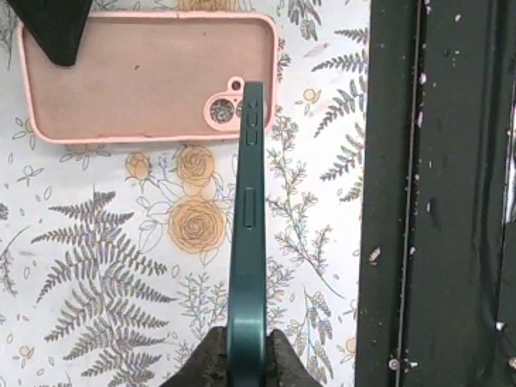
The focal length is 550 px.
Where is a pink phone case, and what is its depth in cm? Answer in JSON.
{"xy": [156, 76], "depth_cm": 37.2}
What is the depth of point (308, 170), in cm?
37.4
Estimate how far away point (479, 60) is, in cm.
35.5
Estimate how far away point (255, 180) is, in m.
0.14
